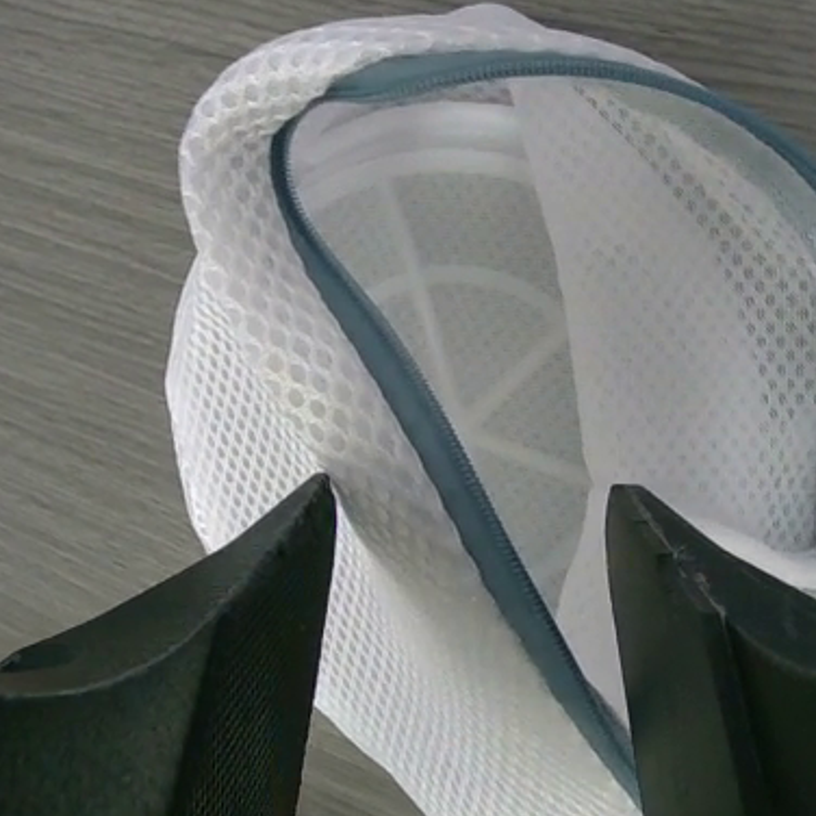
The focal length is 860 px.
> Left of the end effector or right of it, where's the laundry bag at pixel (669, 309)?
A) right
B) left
A
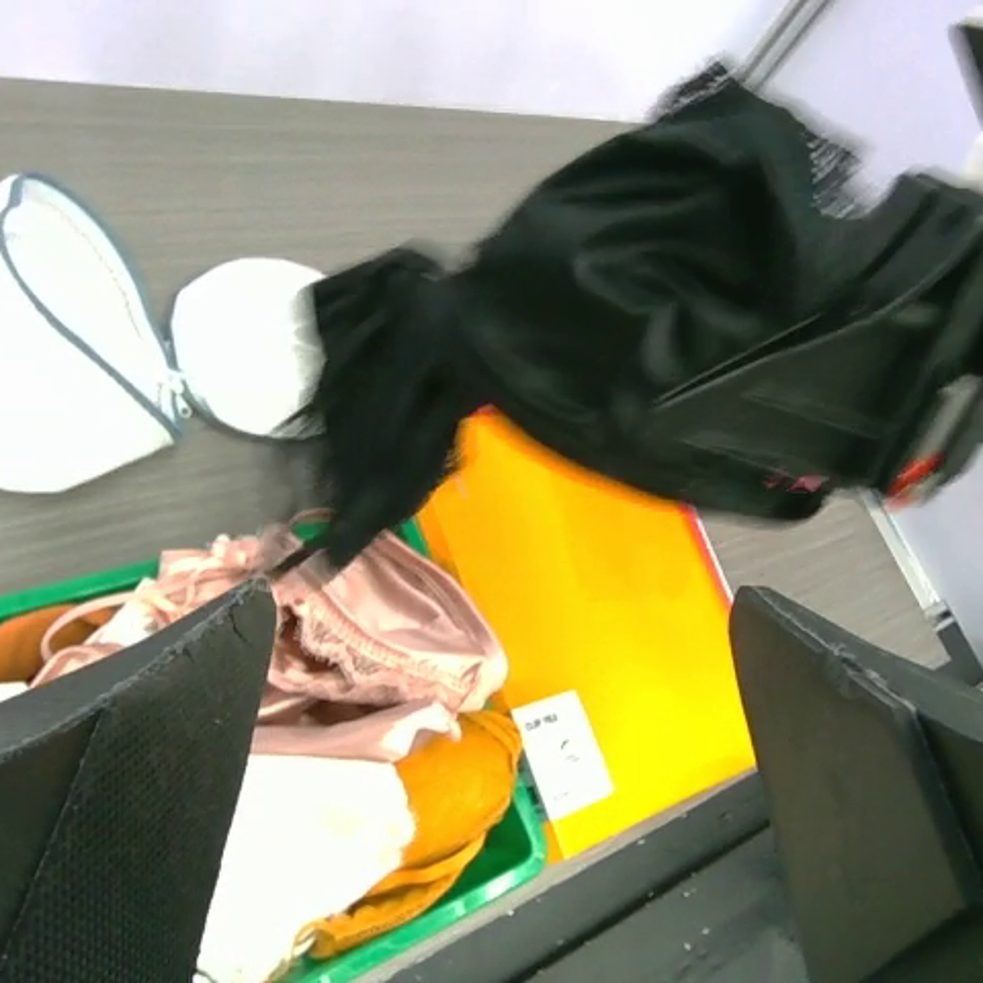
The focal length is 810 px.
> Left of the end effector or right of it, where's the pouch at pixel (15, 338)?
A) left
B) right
A
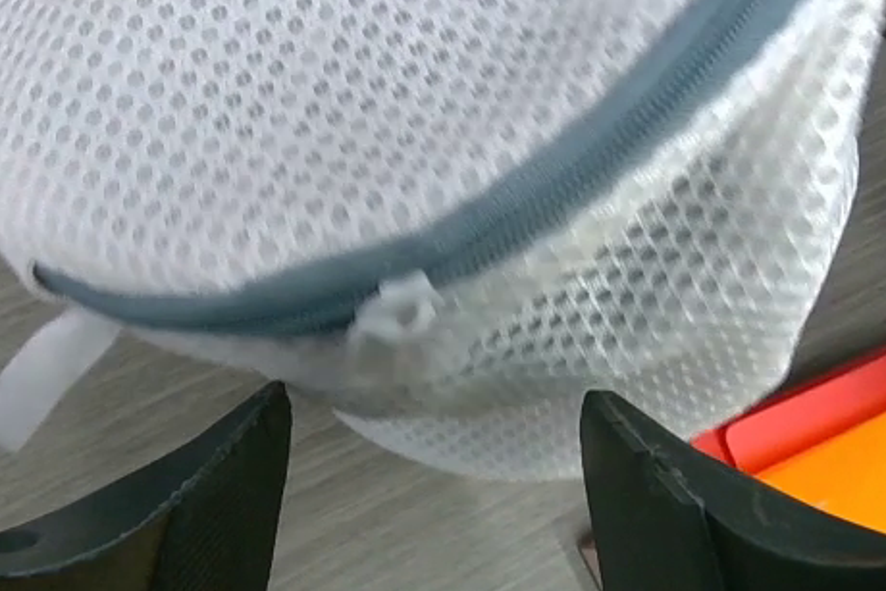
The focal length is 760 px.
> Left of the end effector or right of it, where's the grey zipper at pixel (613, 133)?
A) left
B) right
B
